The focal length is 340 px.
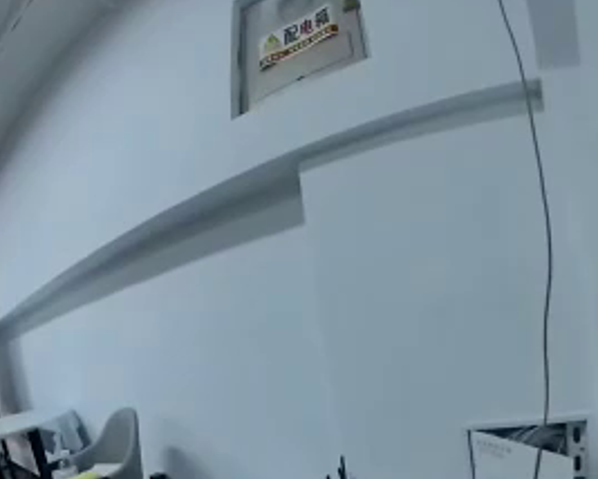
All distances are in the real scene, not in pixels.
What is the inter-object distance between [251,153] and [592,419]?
114.7cm

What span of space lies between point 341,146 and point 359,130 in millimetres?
72

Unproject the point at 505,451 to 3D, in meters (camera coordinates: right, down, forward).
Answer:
(0.439, 0.452, 0.545)

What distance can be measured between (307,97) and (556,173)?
67.5 centimetres

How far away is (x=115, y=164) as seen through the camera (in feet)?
4.970

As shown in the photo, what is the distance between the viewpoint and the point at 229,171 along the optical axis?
108.2 centimetres

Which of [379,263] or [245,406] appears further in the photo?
[245,406]

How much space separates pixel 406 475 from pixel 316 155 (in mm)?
922

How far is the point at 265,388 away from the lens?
3.545 ft

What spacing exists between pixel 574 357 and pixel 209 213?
1233 millimetres

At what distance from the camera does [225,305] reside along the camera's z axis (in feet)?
3.976

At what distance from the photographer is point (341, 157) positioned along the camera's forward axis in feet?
3.061

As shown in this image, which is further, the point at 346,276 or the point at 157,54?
the point at 157,54

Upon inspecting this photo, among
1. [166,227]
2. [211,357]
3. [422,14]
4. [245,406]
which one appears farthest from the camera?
[166,227]

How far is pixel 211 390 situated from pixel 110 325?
748 mm

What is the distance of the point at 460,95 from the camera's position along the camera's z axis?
738 millimetres

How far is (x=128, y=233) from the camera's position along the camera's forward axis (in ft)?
4.524

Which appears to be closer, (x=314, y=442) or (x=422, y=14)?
(x=422, y=14)

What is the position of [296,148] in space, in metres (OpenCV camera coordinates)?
(-0.010, -0.248, 0.957)

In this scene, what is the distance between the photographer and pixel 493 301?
2.214 ft

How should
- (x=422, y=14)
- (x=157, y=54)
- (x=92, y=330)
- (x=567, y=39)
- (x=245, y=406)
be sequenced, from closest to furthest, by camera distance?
(x=567, y=39)
(x=422, y=14)
(x=245, y=406)
(x=157, y=54)
(x=92, y=330)

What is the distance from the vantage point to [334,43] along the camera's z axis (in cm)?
101.5

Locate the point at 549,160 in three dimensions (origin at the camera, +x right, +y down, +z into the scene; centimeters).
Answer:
(55.2, -21.3, 65.1)
